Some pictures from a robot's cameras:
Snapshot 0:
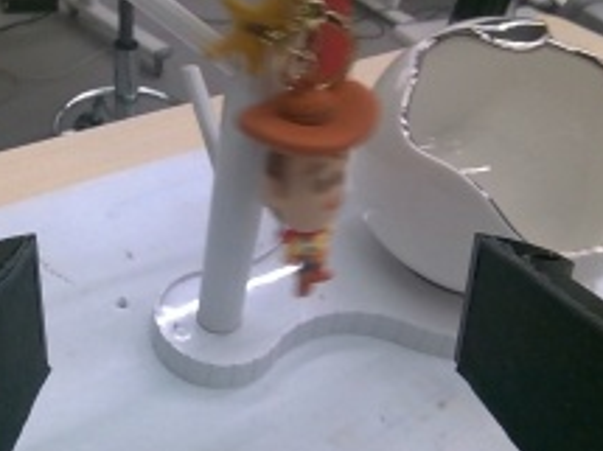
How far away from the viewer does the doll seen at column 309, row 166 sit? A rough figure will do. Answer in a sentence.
Looking through the camera, the doll seen at column 309, row 166 is about 194 millimeters away.
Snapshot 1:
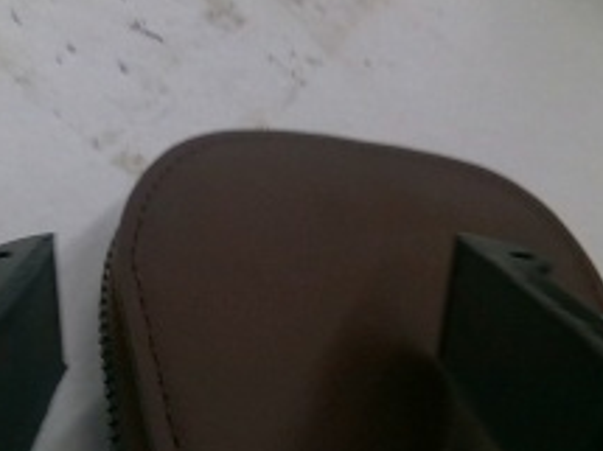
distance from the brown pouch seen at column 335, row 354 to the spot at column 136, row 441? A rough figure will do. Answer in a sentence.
The actual distance between the brown pouch seen at column 335, row 354 and the spot at column 136, row 441 is close to 38 millimeters.
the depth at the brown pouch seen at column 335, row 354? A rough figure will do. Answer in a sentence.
Seen from the camera, the brown pouch seen at column 335, row 354 lies at a depth of 107 millimeters.
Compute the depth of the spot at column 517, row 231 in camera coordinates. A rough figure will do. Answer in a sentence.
Along the camera's viewing axis, the spot at column 517, row 231 is 174 millimeters out.
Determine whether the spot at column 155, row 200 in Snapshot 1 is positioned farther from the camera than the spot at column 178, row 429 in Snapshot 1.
yes
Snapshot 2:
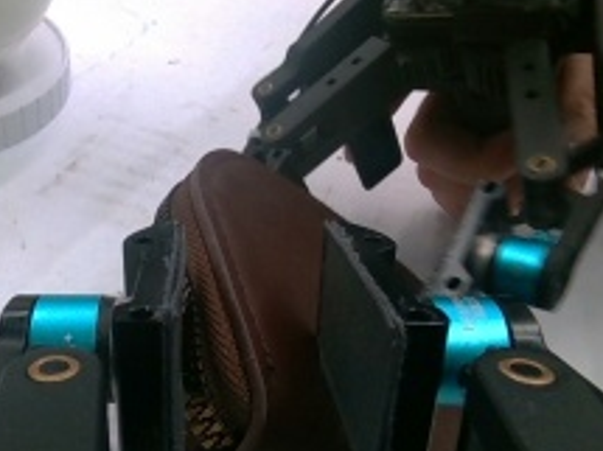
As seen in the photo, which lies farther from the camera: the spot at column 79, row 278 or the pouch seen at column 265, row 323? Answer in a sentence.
In terms of distance to the camera, between the spot at column 79, row 278 and the pouch seen at column 265, row 323 the larger belongs to the spot at column 79, row 278.
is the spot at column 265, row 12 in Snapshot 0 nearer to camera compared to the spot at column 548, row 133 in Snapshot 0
yes
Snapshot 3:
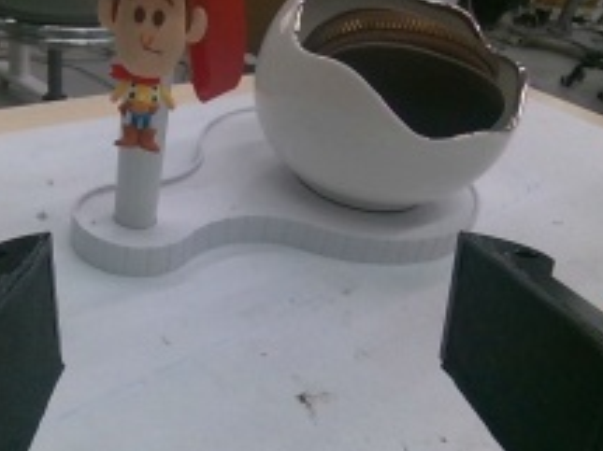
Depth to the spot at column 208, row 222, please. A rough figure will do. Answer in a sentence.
In camera coordinates, the spot at column 208, row 222 has a depth of 288 millimeters.
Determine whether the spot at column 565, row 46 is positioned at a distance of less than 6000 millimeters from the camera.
yes
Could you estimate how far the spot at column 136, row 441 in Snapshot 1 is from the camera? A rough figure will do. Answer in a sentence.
The distance between the camera and the spot at column 136, row 441 in Snapshot 1 comes out to 85 millimeters.
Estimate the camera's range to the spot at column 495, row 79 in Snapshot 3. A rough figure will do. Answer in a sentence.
The camera sees the spot at column 495, row 79 in Snapshot 3 at a depth of 347 millimeters.
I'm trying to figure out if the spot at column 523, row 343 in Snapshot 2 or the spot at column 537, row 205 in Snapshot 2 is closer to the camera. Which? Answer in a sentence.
Out of the spot at column 523, row 343 in Snapshot 2 and the spot at column 537, row 205 in Snapshot 2, closest to the camera is the spot at column 523, row 343 in Snapshot 2.
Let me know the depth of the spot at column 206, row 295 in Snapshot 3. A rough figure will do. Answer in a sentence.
The spot at column 206, row 295 in Snapshot 3 lies at roughly 261 millimeters from the camera.
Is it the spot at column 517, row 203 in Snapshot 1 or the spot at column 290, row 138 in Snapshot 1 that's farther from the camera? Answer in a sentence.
Between the spot at column 517, row 203 in Snapshot 1 and the spot at column 290, row 138 in Snapshot 1, the one lying at greater depth is the spot at column 517, row 203 in Snapshot 1.
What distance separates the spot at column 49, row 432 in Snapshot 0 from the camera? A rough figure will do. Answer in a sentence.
The estimated depth of the spot at column 49, row 432 in Snapshot 0 from the camera is 221 millimeters.
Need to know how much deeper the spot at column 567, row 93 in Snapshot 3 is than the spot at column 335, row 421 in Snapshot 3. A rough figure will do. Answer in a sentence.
The depth gap between the spot at column 335, row 421 in Snapshot 3 and the farther spot at column 567, row 93 in Snapshot 3 is 2884 millimeters.
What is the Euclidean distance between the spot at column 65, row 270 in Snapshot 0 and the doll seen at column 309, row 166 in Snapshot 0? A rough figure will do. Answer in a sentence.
In the real scene, the spot at column 65, row 270 in Snapshot 0 and the doll seen at column 309, row 166 in Snapshot 0 are separated by 154 millimeters, point to point.
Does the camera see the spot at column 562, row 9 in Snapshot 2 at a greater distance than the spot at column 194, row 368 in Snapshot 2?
yes
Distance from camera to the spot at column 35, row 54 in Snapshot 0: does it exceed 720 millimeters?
yes
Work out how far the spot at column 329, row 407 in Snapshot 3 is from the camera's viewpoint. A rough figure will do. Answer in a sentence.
The estimated depth of the spot at column 329, row 407 in Snapshot 3 from the camera is 225 millimeters.
